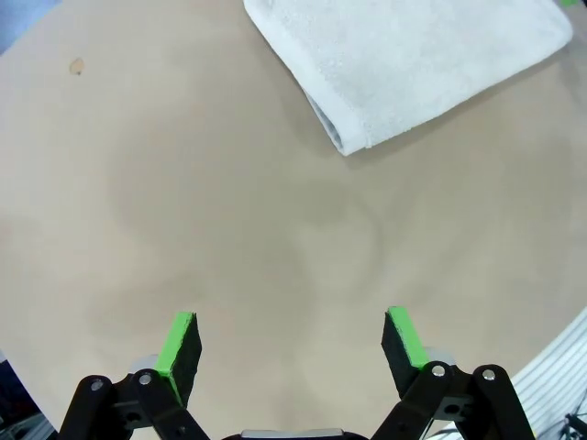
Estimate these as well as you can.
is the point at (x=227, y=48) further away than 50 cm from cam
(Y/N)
N
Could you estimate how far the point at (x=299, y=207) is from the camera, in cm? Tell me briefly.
Close to 25.6 cm.
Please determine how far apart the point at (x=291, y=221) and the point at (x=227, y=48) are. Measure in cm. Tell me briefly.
My estimate is 15.3 cm.
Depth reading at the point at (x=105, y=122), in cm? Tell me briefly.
The depth is 24.3 cm.
